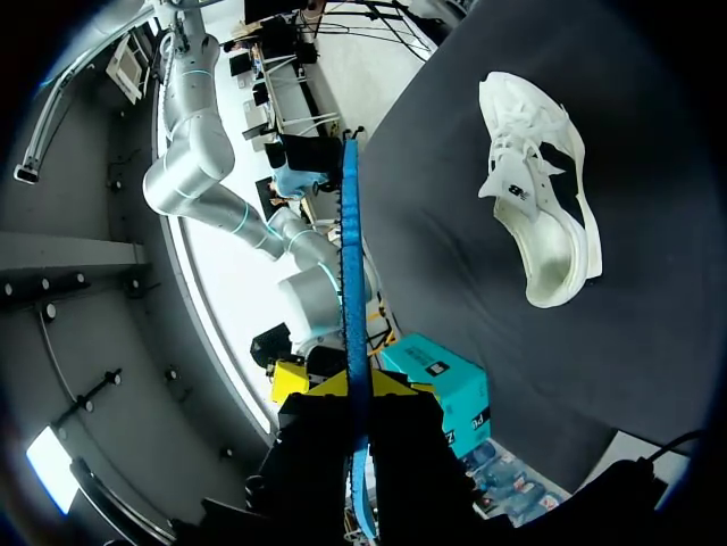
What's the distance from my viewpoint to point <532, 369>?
35.9 cm.
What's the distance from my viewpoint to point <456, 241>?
47.9 cm.
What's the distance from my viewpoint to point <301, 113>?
305.6 cm.
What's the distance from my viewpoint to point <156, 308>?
234.3 cm.
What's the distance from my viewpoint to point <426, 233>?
57.6 cm.
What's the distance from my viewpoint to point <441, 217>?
49.3 cm.
